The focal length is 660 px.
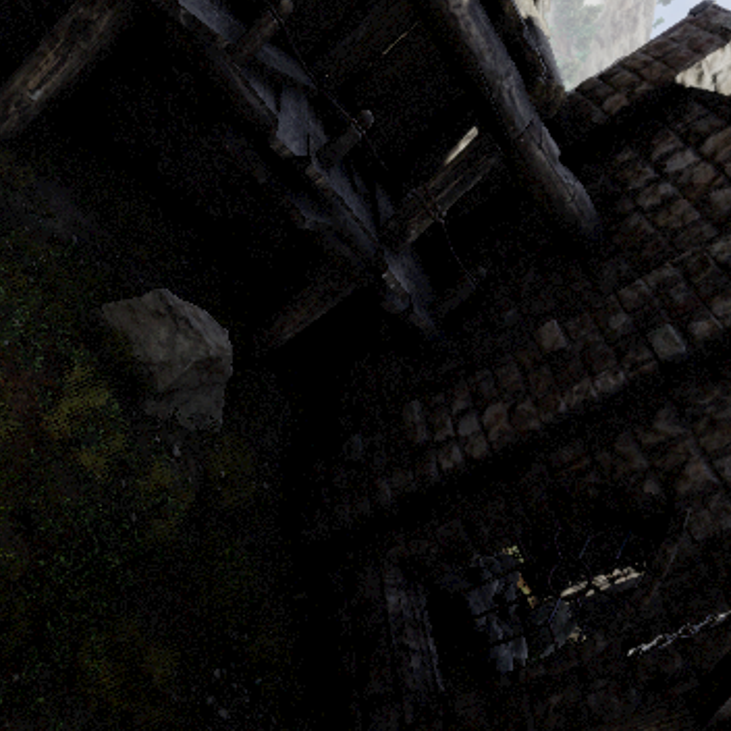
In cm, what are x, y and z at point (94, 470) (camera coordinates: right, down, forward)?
(-244, 95, 558)

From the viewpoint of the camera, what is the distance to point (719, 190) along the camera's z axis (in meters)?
9.17

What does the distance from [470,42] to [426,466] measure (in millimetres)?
4838

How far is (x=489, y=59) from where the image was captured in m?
8.05

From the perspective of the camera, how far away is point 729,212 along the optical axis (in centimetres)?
884

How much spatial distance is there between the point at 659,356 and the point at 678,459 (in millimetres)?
1137

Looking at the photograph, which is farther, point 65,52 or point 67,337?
point 65,52

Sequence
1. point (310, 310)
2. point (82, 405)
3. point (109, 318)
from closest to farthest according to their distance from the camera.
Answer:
point (82, 405) < point (109, 318) < point (310, 310)

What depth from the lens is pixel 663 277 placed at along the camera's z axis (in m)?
8.32

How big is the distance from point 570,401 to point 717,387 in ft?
4.59

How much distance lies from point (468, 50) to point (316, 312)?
358cm

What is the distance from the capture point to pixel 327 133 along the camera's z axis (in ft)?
32.9

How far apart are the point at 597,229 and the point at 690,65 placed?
3.00m

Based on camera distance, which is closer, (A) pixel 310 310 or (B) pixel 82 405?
(B) pixel 82 405

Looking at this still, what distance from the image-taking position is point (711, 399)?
7402mm

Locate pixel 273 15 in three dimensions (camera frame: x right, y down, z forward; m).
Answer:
(-1.05, -3.65, 7.27)

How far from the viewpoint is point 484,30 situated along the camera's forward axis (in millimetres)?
7926

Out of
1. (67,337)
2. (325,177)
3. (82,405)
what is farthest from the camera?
(325,177)

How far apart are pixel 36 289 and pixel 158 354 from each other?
1.38 m

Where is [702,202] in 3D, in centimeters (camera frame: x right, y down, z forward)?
(408, -196, 919)

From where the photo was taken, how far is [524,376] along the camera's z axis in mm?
8546

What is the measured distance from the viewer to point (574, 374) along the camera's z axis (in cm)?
815
